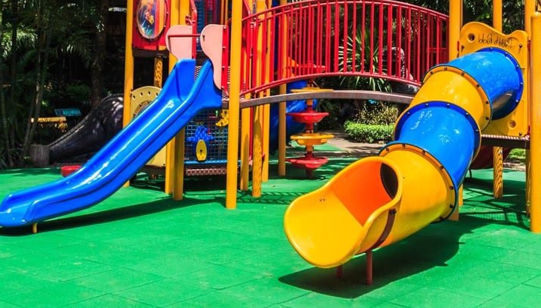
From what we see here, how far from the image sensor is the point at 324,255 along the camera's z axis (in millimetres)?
5515

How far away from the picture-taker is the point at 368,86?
1986 cm

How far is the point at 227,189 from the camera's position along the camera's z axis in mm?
9518

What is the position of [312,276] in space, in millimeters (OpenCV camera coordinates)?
(336, 980, 5921)

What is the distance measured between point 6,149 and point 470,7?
9986mm

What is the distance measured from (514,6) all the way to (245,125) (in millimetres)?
10411

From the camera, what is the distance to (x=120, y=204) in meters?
9.64

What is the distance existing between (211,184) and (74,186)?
4176 mm

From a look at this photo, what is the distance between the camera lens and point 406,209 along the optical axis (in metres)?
5.67

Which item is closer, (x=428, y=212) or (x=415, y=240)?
(x=428, y=212)

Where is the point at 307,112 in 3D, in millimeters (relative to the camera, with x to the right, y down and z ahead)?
(619, -702, 12392)

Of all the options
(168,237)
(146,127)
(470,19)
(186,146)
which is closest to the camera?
(168,237)

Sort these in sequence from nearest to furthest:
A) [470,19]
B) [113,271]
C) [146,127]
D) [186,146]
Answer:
[113,271] < [146,127] < [186,146] < [470,19]

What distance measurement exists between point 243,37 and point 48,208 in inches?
142

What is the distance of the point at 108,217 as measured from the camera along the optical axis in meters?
8.65

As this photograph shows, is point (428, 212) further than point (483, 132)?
No

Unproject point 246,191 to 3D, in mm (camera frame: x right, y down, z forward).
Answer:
(-355, 559, 10897)

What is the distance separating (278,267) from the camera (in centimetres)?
622

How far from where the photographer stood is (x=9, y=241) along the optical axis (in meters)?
7.15

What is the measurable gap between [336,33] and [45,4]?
22.2 feet

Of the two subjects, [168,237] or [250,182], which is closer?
[168,237]

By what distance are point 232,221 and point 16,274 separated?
10.1 ft

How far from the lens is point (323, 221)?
20.1ft
